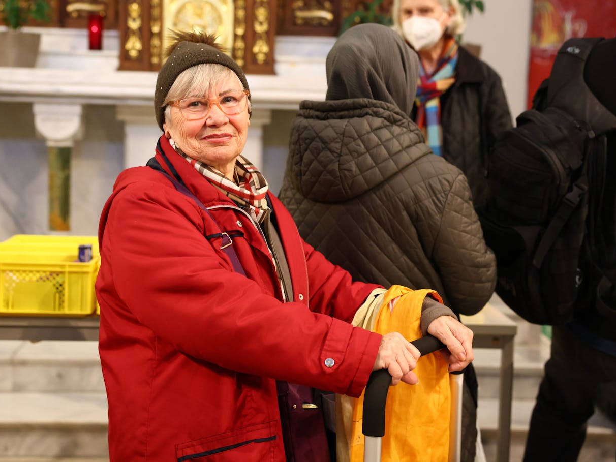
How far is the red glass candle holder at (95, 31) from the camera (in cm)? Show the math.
Edges: (96, 12), (95, 50)
Actual size ≈ 21.6 cm
Size in the image = √((96 - 95)² + (50 - 12)²) = 38 px
Focal length ≈ 840 px
Distance from the camera = focal length · actual size / size in the image = 840 · 21.6 / 38 = 477.5 cm
